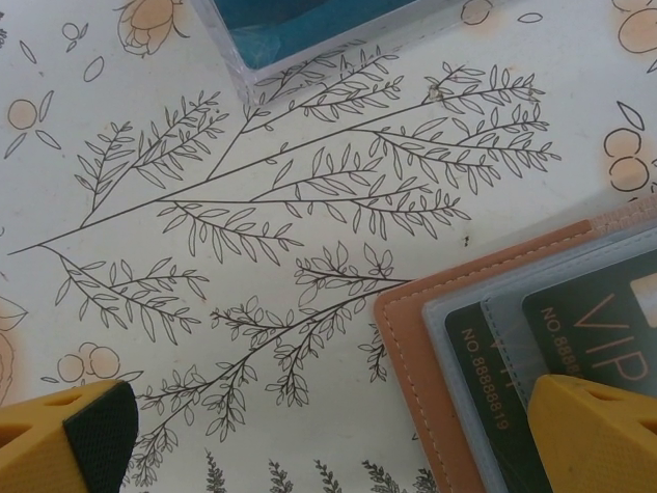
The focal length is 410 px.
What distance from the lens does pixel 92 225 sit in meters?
0.12

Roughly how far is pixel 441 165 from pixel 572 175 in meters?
0.03

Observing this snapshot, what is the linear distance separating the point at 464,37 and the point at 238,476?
0.442ft

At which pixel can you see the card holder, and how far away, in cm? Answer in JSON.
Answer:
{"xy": [405, 331], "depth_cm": 10.7}

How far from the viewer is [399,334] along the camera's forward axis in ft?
0.35

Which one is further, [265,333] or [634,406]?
[265,333]

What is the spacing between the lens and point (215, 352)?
11.3cm

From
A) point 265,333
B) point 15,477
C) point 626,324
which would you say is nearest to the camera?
point 15,477

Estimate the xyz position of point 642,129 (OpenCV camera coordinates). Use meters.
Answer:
(0.081, -0.030, 0.105)

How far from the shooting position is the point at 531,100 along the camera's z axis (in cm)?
10.7

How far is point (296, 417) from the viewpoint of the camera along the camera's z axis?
0.364ft

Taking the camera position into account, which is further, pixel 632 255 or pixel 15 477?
pixel 632 255

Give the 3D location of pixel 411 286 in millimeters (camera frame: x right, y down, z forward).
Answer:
(22, 11, 108)

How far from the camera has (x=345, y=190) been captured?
0.364 feet

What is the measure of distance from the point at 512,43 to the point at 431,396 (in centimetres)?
9.6

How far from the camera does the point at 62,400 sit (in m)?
0.08

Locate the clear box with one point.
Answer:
(338, 44)

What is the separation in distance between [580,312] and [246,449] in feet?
0.30

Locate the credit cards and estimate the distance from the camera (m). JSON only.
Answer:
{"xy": [597, 319], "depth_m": 0.093}

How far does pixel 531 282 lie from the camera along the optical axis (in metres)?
0.10
